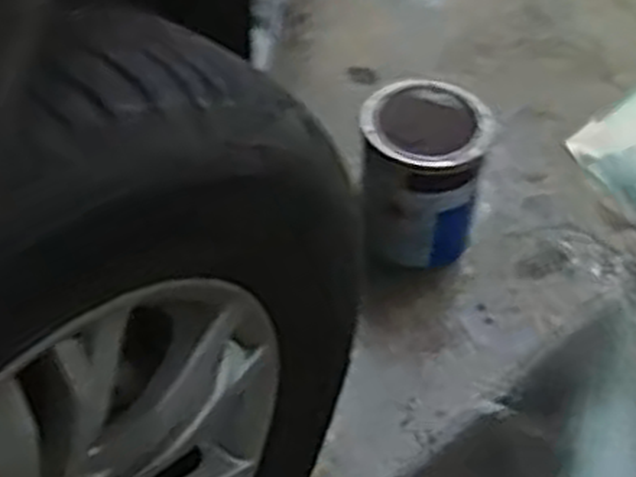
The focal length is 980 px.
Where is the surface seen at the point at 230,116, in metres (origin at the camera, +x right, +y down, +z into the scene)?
(-0.050, -0.069, 0.558)

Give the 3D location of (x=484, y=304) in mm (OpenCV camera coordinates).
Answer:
(227, 90, 1339)

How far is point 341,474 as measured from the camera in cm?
113.2

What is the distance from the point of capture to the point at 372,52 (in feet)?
5.994

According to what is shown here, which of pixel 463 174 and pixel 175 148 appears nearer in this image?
pixel 175 148

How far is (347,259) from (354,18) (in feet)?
3.735

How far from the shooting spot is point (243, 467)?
34.01 inches

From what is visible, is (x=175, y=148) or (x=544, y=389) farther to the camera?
(x=175, y=148)

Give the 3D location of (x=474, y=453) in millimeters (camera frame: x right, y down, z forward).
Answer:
(41, 56, 257)

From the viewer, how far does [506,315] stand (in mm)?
1330

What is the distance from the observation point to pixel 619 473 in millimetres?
289

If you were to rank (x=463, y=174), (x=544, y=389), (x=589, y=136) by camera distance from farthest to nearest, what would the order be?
(x=463, y=174)
(x=589, y=136)
(x=544, y=389)

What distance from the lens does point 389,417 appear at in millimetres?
1202

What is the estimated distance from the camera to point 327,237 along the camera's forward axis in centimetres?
72.3

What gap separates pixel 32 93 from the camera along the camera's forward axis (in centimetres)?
47.4

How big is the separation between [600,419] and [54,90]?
1.033 feet

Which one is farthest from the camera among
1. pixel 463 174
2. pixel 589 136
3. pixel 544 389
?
pixel 463 174

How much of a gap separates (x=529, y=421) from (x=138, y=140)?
29.9cm

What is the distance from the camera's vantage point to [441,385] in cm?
125.7

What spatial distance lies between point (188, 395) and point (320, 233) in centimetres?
15.7

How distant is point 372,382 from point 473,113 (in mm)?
383

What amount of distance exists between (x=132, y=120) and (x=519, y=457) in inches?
11.73
